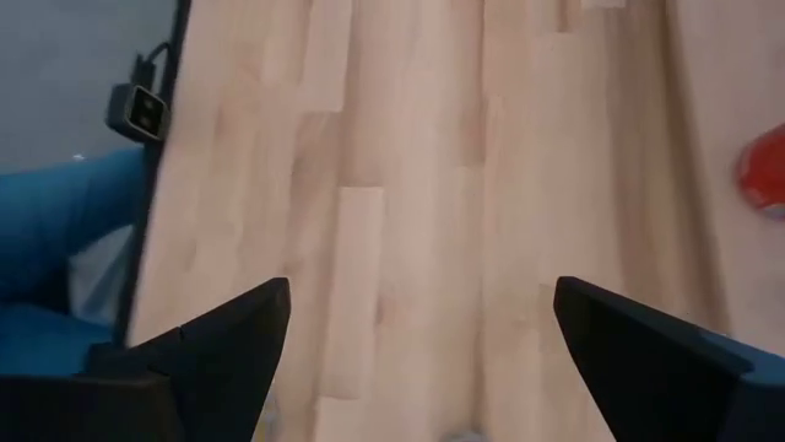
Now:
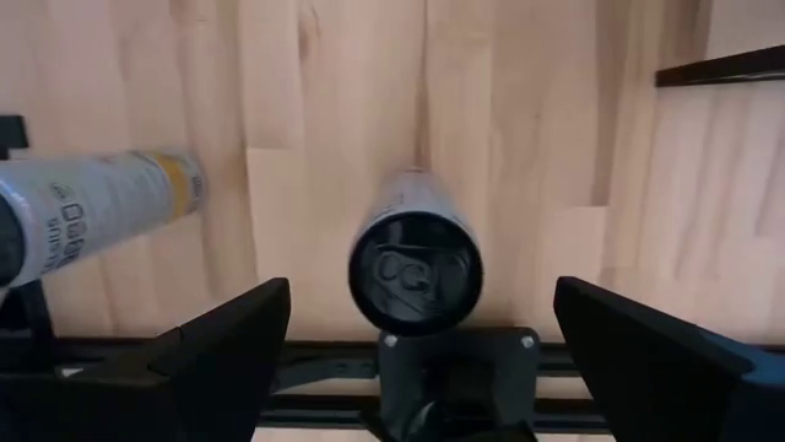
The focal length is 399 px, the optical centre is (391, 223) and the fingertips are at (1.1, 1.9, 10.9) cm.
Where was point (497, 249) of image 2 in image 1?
out of view
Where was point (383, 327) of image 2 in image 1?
out of view
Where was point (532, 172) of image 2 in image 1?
out of view
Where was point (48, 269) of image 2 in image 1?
out of view
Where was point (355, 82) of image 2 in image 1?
[420, 350]
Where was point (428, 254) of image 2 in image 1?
out of view
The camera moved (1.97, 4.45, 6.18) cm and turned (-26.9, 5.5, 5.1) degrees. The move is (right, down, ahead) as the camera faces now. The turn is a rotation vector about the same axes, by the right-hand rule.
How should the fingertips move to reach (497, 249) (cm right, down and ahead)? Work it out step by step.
Same point in image 1: out of view, so can't triangulate
Estimated depth ≈ 31.8 cm
Right of the camera = (x − centre x) × depth ÷ focal length = (497 − 391) × 31.8 ÷ 399 = 8.4 cm
Down from the camera = (y − centre y) × depth ÷ focal length = (249 − 223) × 31.8 ÷ 399 = 2.1 cm
From the fingertips = (right, down, depth) − fingertips = (8.4, 2.1, 31.8) − (1.1, 1.9, 10.9) = (7.3, 0.2, 20.9) cm
Between the fingers? no
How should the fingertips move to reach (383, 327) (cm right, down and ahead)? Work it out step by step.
Same point in image 1: out of view, so can't triangulate
Estimated depth ≈ 16.3 cm
Right of the camera = (x − centre x) × depth ÷ focal length = (383 − 391) × 16.3 ÷ 399 = -0.3 cm
Down from the camera = (y − centre y) × depth ÷ focal length = (327 − 223) × 16.3 ÷ 399 = 4.2 cm
From the fingertips = (right, down, depth) − fingertips = (-0.3, 4.2, 16.3) − (1.1, 1.9, 10.9) = (-1.4, 2.3, 5.4) cm
Between the fingers? no
